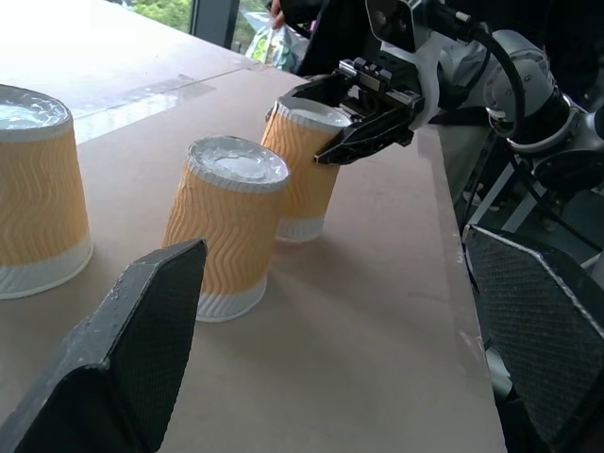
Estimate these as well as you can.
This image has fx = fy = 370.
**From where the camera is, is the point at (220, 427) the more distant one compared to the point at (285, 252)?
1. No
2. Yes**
1

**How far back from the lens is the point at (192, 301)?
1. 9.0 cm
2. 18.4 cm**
1

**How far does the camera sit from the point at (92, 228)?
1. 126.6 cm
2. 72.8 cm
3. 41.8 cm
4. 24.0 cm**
4

